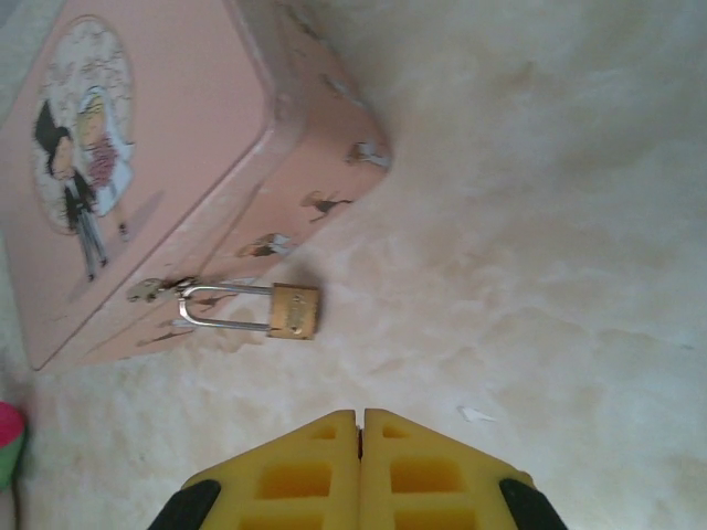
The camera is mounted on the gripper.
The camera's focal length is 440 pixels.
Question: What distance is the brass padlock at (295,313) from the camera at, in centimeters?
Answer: 23.7 cm

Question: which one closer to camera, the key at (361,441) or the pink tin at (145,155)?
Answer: the key

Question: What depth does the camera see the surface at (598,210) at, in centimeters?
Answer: 17.3 cm

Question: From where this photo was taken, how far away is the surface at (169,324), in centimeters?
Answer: 27.6 cm

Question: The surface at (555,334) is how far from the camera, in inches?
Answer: 7.1 in

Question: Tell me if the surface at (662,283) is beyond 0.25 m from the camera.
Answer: no

